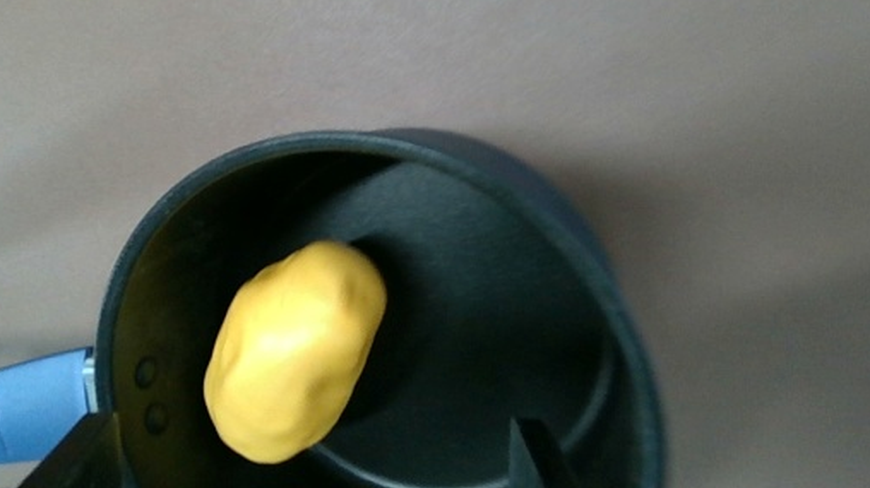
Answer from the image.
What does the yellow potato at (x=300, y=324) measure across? Roughly 4.6 cm
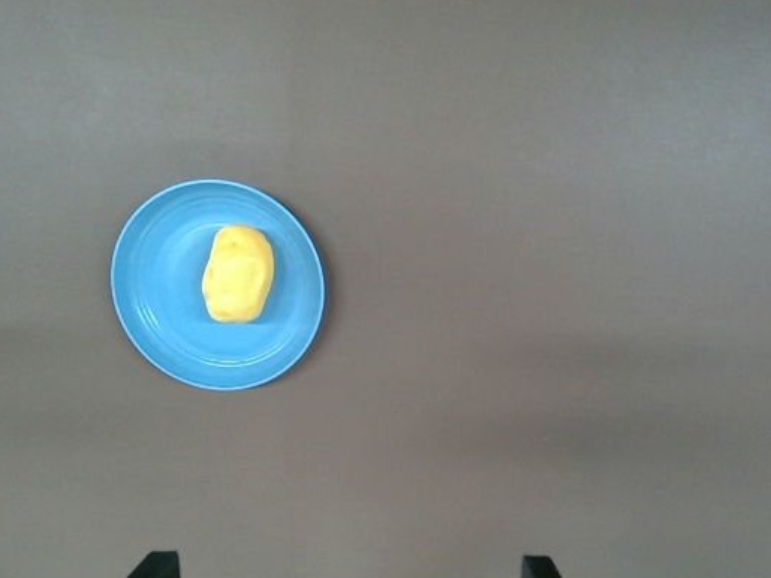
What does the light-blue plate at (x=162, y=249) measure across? Roughly 20.1 cm
